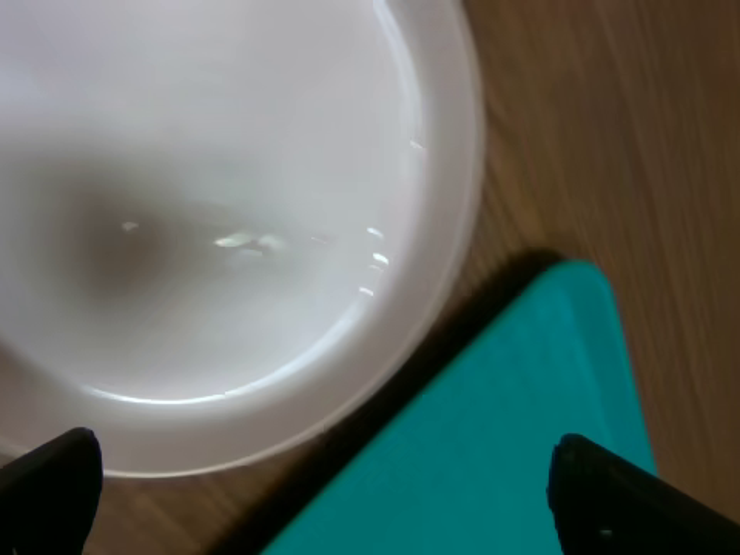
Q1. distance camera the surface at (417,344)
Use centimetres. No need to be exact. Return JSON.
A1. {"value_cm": 23}

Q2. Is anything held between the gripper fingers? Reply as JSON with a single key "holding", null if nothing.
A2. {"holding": null}

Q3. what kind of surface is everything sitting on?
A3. brown wood-grain surface

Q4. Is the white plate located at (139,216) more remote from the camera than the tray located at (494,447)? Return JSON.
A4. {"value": false}

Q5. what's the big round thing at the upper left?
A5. white dish

